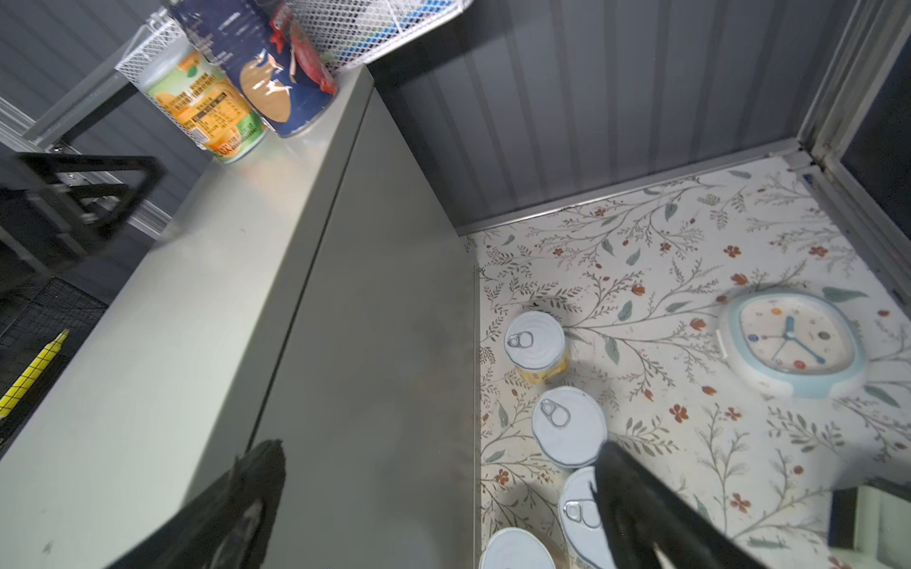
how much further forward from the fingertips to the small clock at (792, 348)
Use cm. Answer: 18.6 centimeters.
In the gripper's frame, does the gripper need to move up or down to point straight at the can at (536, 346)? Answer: Down.
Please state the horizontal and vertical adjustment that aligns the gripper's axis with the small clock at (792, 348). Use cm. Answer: 35.2 centimeters right / 11.3 centimeters down.
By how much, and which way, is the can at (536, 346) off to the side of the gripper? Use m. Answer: 0.124 meters right.
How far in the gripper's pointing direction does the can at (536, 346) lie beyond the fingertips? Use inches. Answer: 10.0 inches.
